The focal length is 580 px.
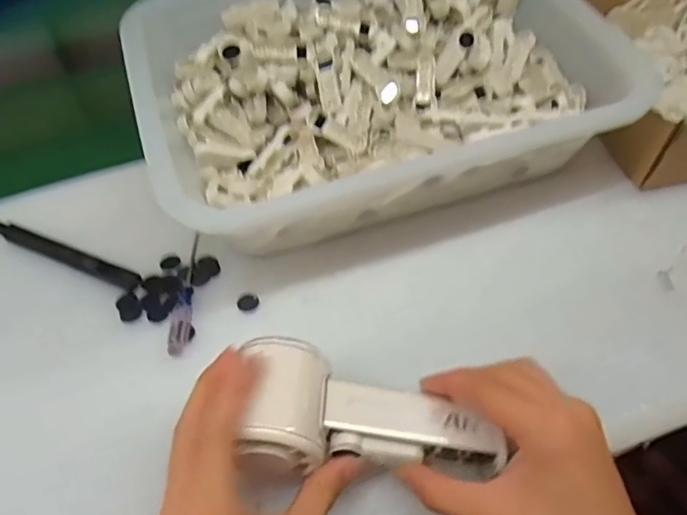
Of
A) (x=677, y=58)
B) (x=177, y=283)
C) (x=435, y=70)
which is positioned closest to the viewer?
(x=177, y=283)

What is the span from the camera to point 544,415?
273mm

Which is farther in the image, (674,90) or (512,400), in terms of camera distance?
(674,90)

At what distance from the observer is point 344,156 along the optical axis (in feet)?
1.444

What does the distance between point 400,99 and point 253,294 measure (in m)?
0.201

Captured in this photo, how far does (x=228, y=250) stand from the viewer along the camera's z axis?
42.8 centimetres

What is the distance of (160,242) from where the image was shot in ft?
1.406

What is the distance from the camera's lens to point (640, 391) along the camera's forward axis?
1.188ft

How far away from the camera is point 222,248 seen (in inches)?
16.86

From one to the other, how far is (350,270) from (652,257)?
0.217 metres

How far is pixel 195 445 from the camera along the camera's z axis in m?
0.270

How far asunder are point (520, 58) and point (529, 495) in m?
0.342

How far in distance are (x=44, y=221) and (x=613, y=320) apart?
16.53 inches

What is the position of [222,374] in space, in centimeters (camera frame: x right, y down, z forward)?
(-6.2, 6.0, 29.5)

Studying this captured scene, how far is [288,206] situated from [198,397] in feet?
0.485

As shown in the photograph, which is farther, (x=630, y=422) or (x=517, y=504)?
(x=630, y=422)

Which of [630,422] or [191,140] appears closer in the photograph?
[630,422]

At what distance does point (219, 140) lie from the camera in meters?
0.433

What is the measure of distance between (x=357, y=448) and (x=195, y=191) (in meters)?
0.225

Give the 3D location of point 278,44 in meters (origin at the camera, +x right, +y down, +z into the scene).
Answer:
(-0.053, -0.174, 0.468)

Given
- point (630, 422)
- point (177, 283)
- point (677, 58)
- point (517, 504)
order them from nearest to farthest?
point (517, 504), point (630, 422), point (177, 283), point (677, 58)

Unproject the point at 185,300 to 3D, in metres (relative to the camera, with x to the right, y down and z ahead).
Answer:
(-0.109, 0.030, 0.393)

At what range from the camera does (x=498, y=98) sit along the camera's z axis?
1.489ft
